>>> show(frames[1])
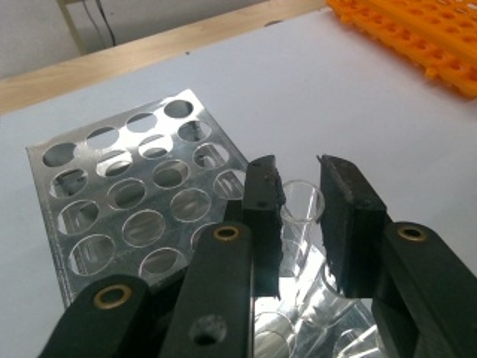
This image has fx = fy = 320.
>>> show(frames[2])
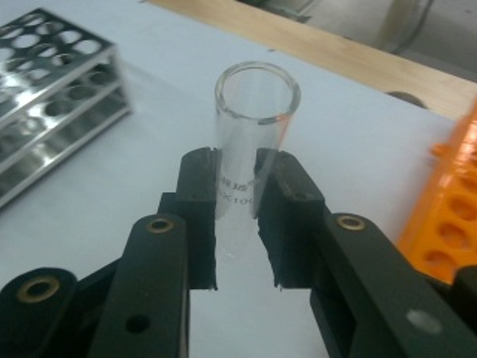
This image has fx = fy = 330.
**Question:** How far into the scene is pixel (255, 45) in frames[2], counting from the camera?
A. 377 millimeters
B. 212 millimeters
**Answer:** A

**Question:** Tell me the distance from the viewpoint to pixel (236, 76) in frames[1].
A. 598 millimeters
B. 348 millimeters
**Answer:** B

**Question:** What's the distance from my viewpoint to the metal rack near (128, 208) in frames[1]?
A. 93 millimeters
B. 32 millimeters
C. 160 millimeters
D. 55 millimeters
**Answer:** C

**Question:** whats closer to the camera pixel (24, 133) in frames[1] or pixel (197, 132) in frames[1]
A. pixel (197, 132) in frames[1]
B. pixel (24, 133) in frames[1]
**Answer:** A

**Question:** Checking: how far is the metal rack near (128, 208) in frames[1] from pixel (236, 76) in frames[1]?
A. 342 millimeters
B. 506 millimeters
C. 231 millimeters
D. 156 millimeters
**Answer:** C

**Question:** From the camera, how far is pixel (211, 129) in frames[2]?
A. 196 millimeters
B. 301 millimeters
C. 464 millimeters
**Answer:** B

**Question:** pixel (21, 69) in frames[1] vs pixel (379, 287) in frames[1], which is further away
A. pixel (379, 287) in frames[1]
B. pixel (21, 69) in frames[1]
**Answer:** B

